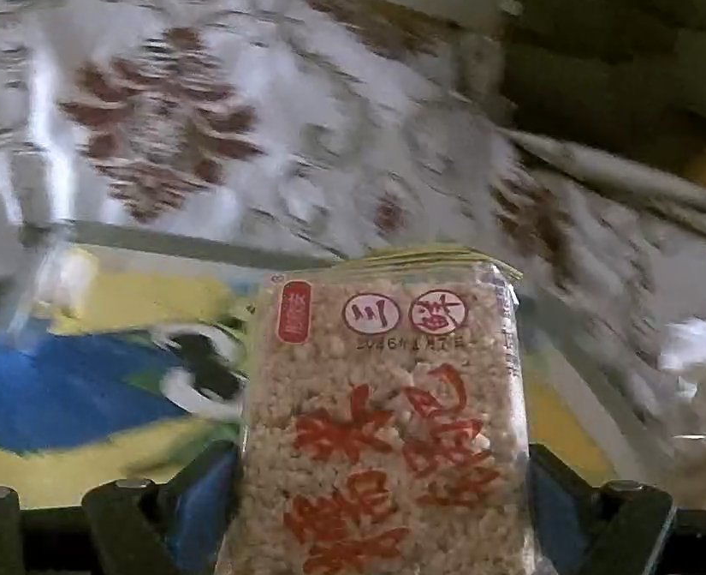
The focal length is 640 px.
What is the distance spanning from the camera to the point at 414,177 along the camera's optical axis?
556 mm

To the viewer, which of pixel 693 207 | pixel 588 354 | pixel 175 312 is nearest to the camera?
pixel 175 312

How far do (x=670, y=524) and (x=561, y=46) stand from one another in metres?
0.761

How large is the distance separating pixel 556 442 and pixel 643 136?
1.456 ft

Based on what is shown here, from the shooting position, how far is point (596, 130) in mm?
698

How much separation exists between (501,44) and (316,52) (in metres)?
0.338

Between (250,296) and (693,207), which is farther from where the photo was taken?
(693,207)

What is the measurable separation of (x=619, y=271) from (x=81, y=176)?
0.462m

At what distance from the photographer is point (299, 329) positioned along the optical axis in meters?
0.145

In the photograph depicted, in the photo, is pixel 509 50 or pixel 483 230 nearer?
pixel 483 230

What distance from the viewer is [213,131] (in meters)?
0.493

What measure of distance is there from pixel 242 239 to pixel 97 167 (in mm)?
120

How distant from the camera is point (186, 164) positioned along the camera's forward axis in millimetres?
470

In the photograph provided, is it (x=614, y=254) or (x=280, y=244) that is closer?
(x=280, y=244)

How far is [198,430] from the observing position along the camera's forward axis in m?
0.310

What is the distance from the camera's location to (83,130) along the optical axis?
43.6cm

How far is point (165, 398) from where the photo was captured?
0.324 metres

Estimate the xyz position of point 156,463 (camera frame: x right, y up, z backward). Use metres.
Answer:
(-0.092, -0.081, -0.281)

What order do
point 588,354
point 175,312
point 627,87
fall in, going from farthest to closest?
point 627,87, point 588,354, point 175,312

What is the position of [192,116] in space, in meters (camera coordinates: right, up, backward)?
(-0.129, 0.137, -0.490)

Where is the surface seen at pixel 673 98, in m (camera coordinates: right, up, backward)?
(0.342, 0.206, -0.605)

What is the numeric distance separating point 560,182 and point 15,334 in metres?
0.572

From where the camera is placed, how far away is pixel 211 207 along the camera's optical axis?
0.463 metres
